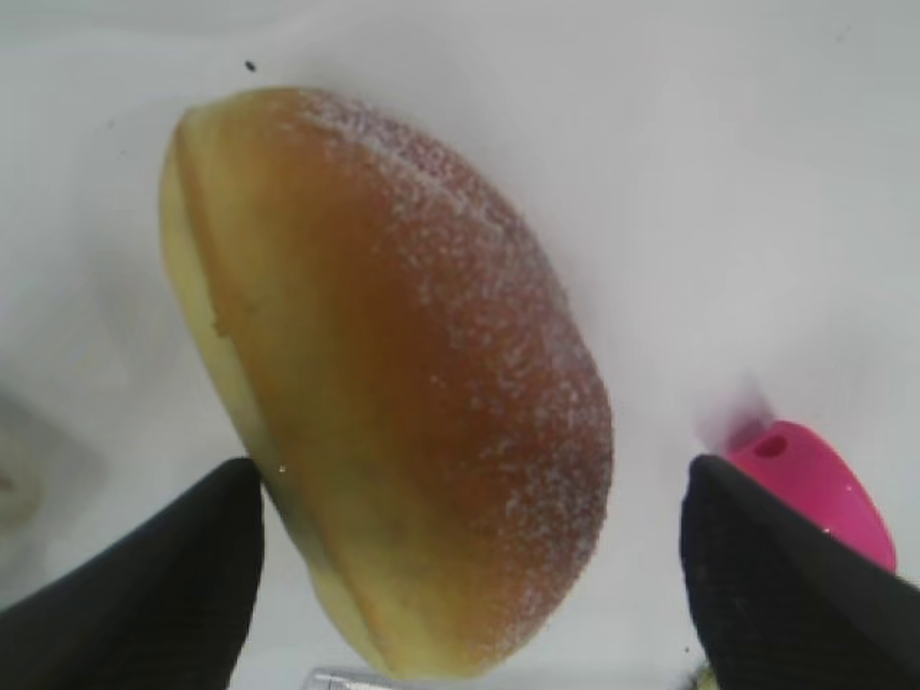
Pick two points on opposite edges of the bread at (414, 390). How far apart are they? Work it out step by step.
Physical size ≈ 10.0 cm
Edge pixels: (268, 90), (533, 633)
Apparent size = √((533 − 268)² + (633 − 90)²) = 604 px
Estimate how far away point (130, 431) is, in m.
0.151
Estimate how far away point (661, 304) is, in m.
0.173
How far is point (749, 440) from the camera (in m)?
0.186
